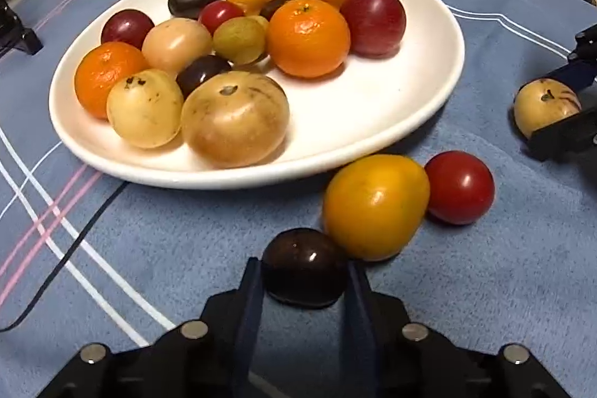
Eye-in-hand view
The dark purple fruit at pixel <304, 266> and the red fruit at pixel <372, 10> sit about 143 millimetres from each other.
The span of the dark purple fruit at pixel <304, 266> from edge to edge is 29 millimetres.
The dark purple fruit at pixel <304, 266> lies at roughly 108 millimetres from the camera.
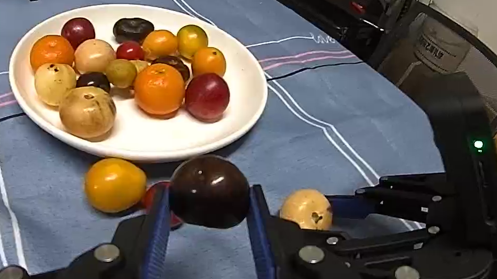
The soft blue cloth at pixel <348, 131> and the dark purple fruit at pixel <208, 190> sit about 276 millimetres from each other.
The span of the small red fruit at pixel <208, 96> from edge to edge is 39 millimetres.
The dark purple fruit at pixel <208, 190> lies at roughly 106 millimetres from the camera.
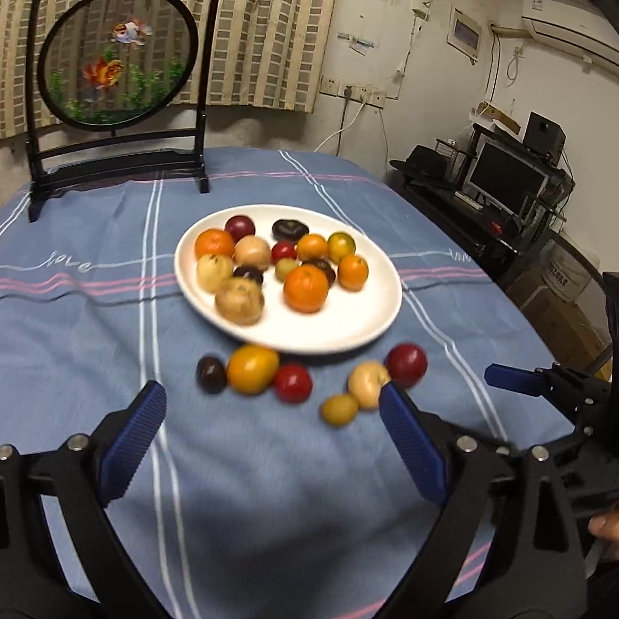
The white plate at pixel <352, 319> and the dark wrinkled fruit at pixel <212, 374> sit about 160 millimetres from each other.
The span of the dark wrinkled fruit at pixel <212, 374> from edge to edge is 23 millimetres.
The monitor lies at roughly 1031 millimetres from the camera.
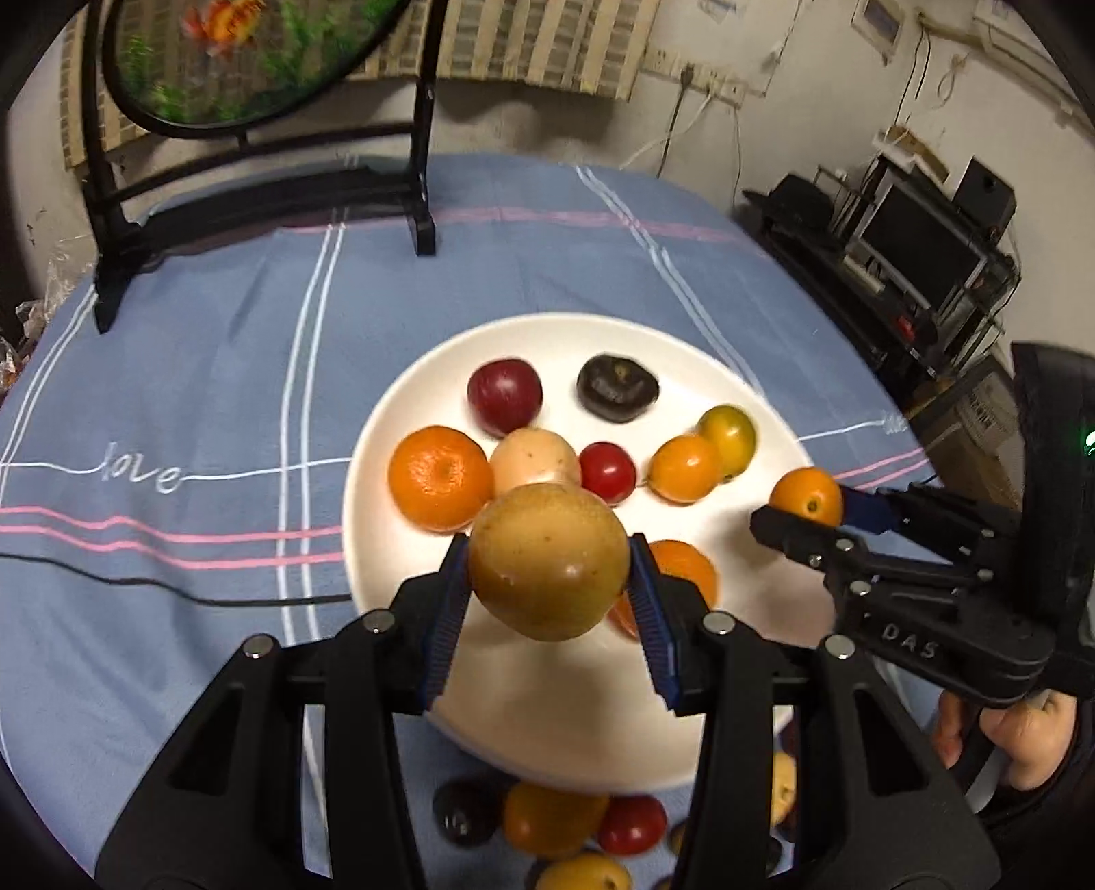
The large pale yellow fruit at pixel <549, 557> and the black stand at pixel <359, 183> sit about 383 millimetres from each other.
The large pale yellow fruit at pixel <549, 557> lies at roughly 100 millimetres from the camera.
